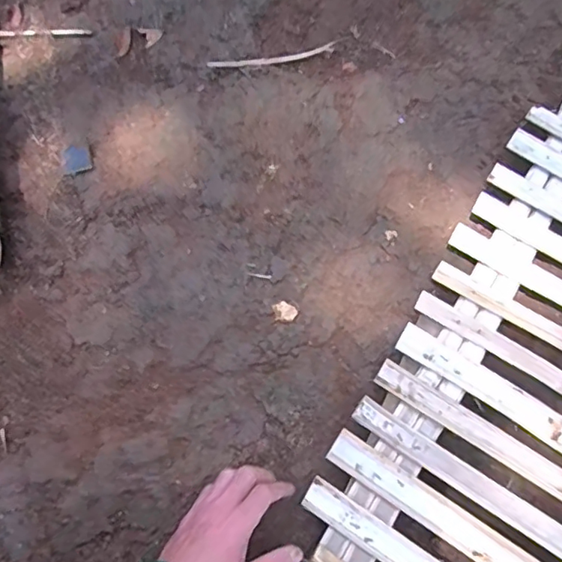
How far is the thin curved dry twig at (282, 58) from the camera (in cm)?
79.0
